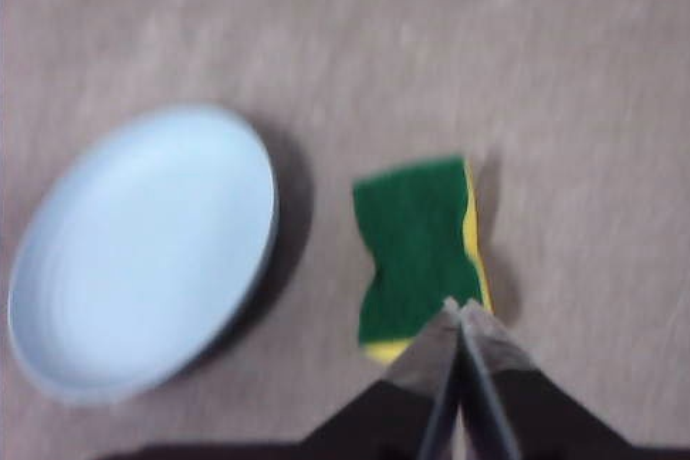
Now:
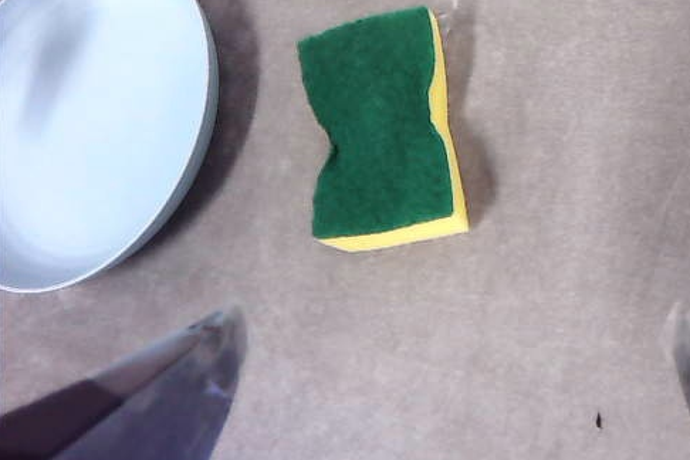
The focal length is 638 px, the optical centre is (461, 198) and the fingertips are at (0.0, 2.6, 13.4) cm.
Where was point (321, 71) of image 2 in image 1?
[371, 209]
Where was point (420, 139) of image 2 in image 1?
[455, 265]
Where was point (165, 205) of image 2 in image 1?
[222, 319]
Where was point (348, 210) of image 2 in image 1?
[392, 323]
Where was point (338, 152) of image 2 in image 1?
[383, 275]
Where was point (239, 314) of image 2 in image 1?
[282, 418]
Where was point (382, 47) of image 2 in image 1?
[423, 190]
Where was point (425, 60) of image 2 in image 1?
[459, 200]
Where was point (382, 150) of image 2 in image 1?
[422, 274]
